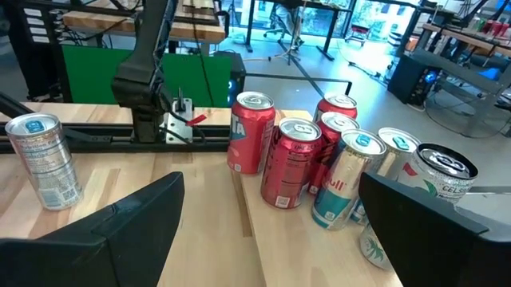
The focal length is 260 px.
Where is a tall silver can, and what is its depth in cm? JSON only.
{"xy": [34, 128], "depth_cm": 31.0}
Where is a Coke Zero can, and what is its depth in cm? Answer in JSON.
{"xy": [252, 111], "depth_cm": 35.7}
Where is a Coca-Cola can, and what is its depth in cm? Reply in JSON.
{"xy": [297, 132], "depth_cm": 31.5}
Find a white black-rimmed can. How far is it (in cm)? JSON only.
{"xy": [439, 171], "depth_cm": 23.3}
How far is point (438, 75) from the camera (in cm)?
291.4
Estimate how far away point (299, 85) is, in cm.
319.2
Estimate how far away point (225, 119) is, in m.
0.647
